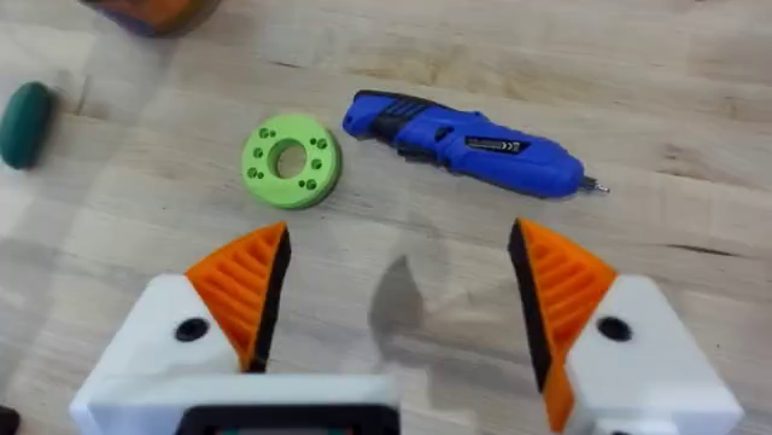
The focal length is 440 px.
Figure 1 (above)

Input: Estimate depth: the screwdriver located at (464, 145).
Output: 35.8 centimetres
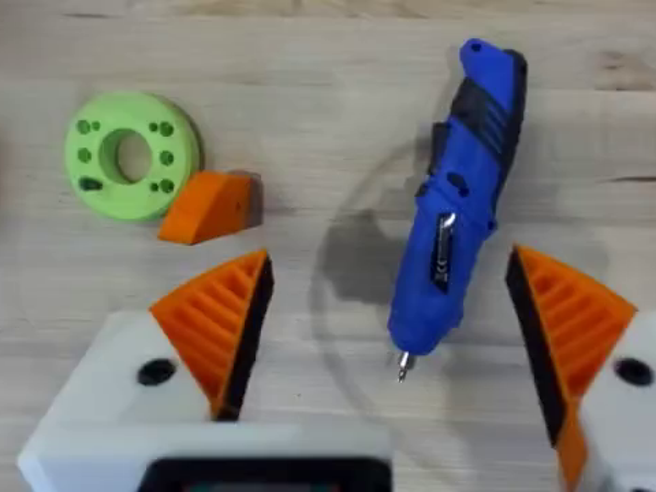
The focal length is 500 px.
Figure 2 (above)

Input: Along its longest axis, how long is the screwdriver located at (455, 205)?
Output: 20.0 centimetres
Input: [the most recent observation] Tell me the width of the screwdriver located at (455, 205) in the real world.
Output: 5.4 centimetres
